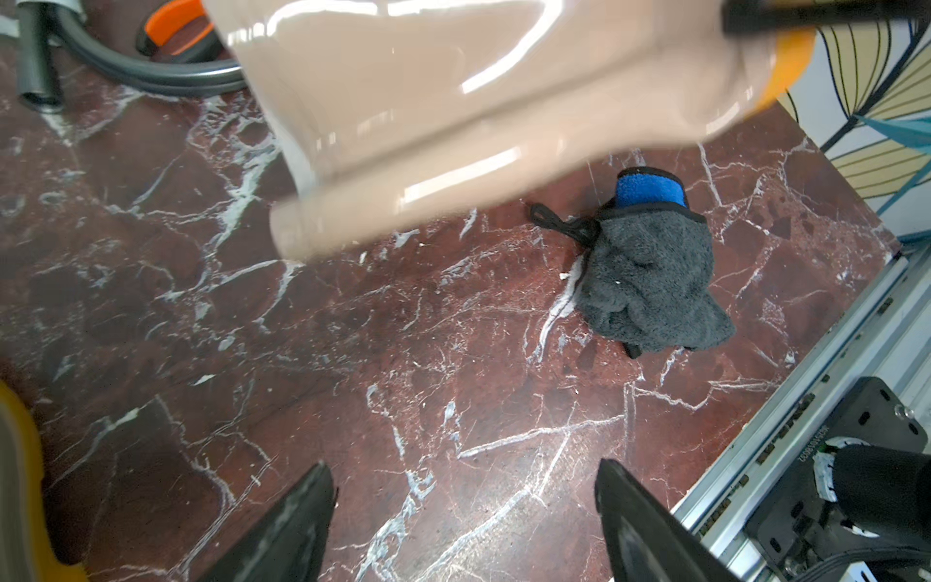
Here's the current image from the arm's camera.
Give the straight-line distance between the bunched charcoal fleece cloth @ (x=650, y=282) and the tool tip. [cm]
20.4
